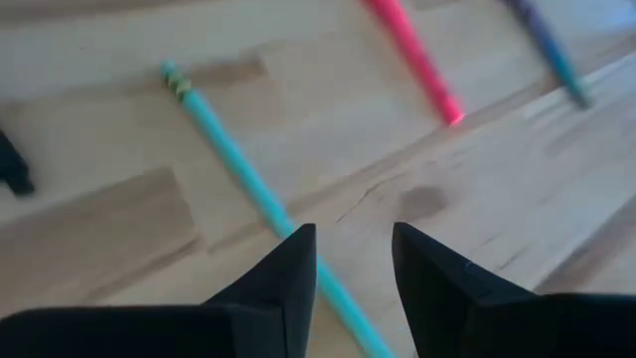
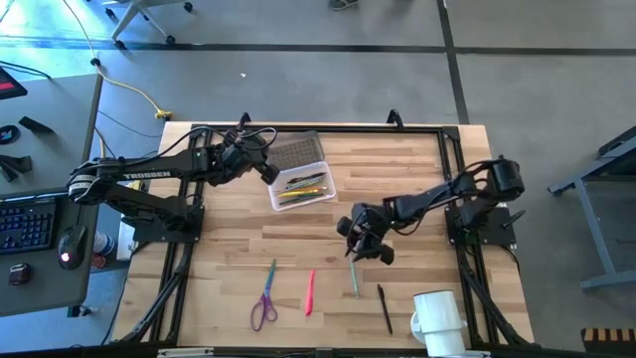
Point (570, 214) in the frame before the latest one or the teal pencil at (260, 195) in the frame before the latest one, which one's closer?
teal pencil at (260, 195) in the frame before the latest one
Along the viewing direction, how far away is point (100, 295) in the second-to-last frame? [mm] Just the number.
114
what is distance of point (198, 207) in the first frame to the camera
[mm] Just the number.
134
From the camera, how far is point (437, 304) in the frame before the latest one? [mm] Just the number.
70
